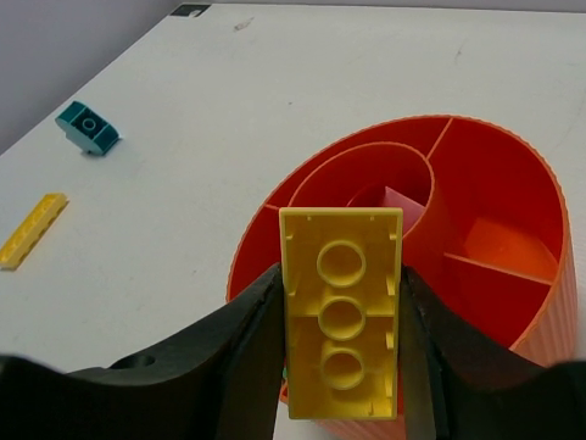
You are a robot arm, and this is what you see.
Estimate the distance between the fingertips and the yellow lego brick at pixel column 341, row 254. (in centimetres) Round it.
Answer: 2
